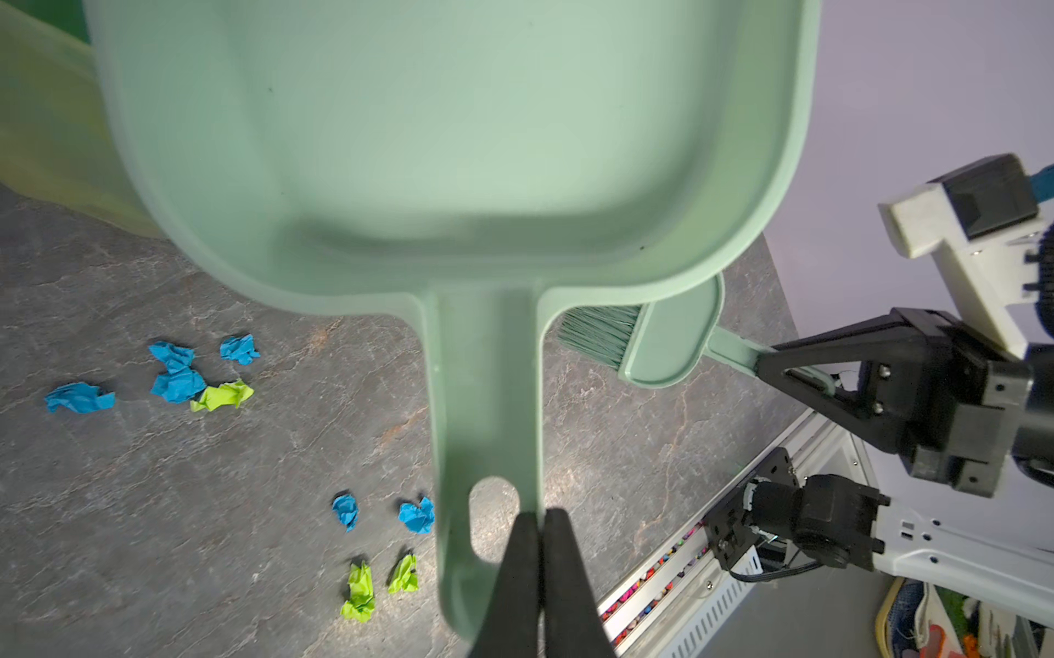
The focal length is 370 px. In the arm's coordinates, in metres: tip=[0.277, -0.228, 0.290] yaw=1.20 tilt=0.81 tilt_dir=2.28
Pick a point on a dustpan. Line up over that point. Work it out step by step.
Dustpan: at (456, 142)
Where the gripper would land: (393, 452)
Gap right in the image ≈ -0.024 m (as if seen from straight overhead; perspective puts the point's pixel right of the landing spot)
Gap up in the image ≈ 0.096 m
Image right, in the arm's axes = (cos(yaw), sin(yaw)) = (cos(1.20), sin(1.20)) = (0.362, 0.932)
Image up, in the arm's axes = (-sin(yaw), cos(yaw)) = (-0.932, 0.362)
Move = gap right × image right + gap up × image up = -0.024 × (0.362, 0.932) + 0.096 × (-0.932, 0.362) = (-0.098, 0.012) m
New position = tip + move = (0.277, -0.228) + (-0.098, 0.012) = (0.179, -0.216) m
Distance to move = √((-0.098)² + 0.012²) = 0.099 m
Lined up before the move (within 0.02 m)? 0.099 ≥ 0.02, so no
